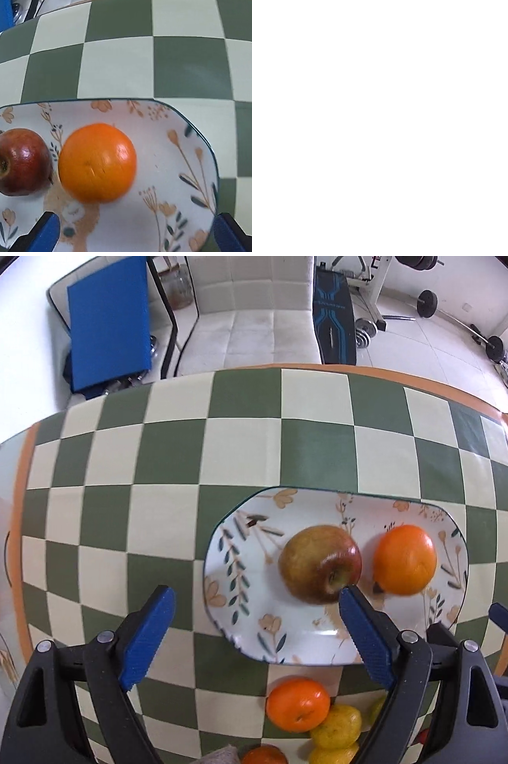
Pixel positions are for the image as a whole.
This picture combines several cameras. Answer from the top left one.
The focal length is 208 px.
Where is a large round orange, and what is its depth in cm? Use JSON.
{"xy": [98, 162], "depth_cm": 14.1}
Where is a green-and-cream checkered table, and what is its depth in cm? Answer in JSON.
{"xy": [188, 69], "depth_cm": 19.1}
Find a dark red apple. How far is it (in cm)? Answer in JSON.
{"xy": [18, 161], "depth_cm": 14.8}
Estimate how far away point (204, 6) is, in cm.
19.2
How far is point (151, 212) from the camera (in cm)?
18.0
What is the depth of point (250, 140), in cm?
17.8
